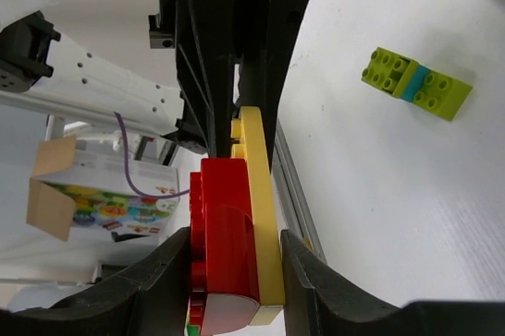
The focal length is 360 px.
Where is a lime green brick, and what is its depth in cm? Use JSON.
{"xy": [441, 95], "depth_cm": 29.4}
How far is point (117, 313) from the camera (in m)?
0.07
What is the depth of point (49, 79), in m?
0.42
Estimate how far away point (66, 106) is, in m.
0.74
